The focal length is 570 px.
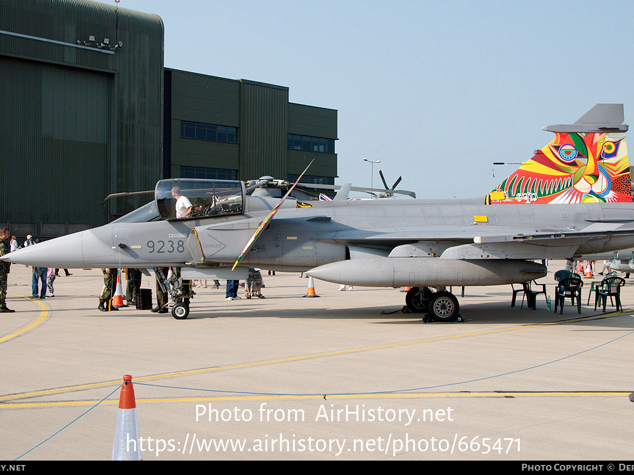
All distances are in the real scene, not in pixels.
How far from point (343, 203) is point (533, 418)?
8.48 metres

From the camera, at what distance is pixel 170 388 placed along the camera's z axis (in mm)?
6255

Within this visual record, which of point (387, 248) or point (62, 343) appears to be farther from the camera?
point (387, 248)

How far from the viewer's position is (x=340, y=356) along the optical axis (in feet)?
26.5

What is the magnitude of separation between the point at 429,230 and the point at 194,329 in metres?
5.23

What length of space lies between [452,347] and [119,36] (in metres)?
44.3

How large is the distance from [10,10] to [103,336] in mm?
40201

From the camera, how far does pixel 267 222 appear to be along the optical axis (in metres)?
11.5

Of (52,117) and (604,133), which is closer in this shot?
(604,133)

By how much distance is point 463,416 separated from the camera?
5140 millimetres

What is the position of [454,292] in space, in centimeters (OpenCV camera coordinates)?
(485, 195, 2005)

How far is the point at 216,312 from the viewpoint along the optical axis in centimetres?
1400

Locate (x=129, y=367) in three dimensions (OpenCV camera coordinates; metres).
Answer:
(-2.42, 1.68, 7.42)

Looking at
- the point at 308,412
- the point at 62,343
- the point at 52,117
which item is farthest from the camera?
the point at 52,117

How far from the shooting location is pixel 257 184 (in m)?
24.3

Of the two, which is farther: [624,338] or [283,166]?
[283,166]

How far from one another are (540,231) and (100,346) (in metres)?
9.28

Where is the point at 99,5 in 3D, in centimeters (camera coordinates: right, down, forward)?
(-1681, -1795, 4447)

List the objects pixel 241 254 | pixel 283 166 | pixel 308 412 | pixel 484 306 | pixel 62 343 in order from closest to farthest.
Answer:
pixel 308 412, pixel 62 343, pixel 241 254, pixel 484 306, pixel 283 166

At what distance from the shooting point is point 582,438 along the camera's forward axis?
4.53 m

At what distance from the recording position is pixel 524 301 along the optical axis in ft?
55.7

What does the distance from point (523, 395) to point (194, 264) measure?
8058 mm

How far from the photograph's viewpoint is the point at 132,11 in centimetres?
4594
